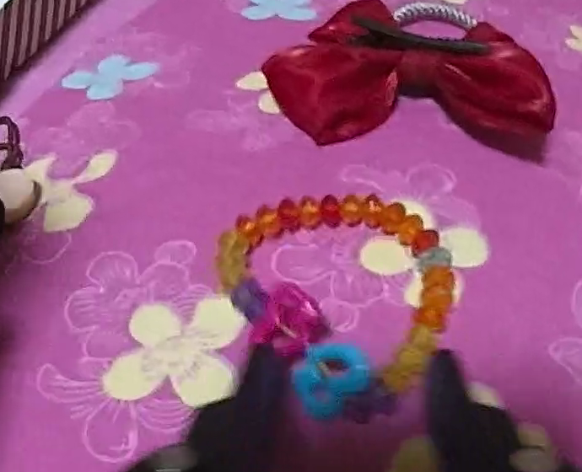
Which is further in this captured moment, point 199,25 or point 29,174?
point 199,25

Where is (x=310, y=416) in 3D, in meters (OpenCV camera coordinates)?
(0.004, 0.044, 0.121)

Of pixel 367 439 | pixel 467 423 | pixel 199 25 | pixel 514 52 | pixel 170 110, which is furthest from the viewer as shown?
pixel 199 25

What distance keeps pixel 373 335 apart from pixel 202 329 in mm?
46

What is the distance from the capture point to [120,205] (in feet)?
0.552

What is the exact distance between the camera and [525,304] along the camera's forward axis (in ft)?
0.443

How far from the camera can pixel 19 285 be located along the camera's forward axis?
0.150 m

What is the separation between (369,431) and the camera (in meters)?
0.117

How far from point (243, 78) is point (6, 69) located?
0.120m

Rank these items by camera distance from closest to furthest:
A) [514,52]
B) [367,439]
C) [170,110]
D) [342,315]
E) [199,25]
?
1. [367,439]
2. [342,315]
3. [514,52]
4. [170,110]
5. [199,25]

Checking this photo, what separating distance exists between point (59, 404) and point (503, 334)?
12.3 cm

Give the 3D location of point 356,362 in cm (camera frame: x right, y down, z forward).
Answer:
(1.6, 3.2, 12.5)

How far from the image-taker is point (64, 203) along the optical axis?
17.0cm

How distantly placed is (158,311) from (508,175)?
0.122m

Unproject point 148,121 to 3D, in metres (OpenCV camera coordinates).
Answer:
(-0.057, -0.044, 0.194)

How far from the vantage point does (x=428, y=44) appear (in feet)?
0.589

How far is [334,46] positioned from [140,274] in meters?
0.109

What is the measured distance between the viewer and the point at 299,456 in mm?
115

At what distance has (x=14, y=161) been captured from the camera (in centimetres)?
18.5

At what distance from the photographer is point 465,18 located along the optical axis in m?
0.223

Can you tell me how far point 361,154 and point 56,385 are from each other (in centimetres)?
12.3

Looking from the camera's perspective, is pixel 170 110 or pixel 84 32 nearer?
pixel 170 110
